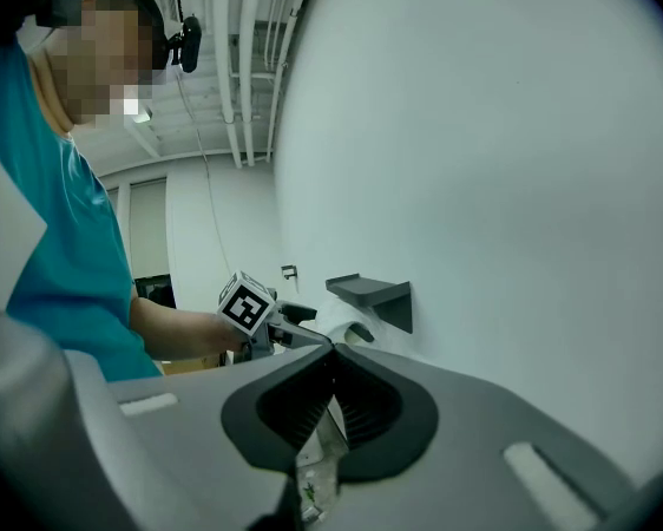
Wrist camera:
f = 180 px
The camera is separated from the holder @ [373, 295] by 247 millimetres.
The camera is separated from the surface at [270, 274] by 2292 millimetres.
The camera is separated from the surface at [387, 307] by 330 millimetres.
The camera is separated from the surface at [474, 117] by 121 millimetres.
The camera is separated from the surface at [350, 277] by 420 millimetres.
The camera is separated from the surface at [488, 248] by 147 millimetres.
